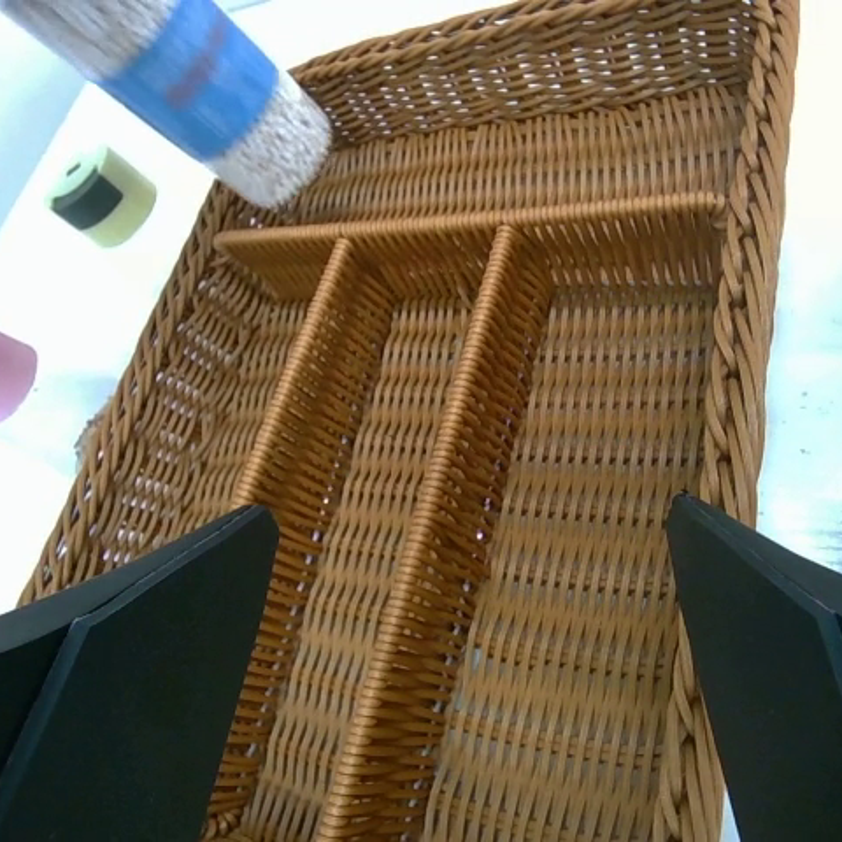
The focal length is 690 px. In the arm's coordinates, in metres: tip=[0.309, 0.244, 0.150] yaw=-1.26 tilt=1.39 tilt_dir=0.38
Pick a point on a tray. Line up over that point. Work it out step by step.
Tray: pixel (467, 360)
Where the gripper would land: (618, 629)
Error right in the picture: about -0.032 m
Error up in the picture: about 0.090 m
Picture right, in the arm's axes = (cos(yaw), sin(yaw)) = (cos(-1.26), sin(-1.26)) = (0.306, -0.952)
Picture up, in the arm's axes = (-sin(yaw), cos(yaw)) = (0.952, 0.306)
Move = error right * picture right + error up * picture up = -0.032 * (0.306, -0.952) + 0.090 * (0.952, 0.306) = (0.076, 0.058) m
New position = tip + move = (0.309, 0.244) + (0.076, 0.058) = (0.385, 0.302) m
Length of the move = sqrt(0.076^2 + 0.058^2) = 0.096 m
Lined up before the move (within 0.02 m)? 0.096 >= 0.02, so no
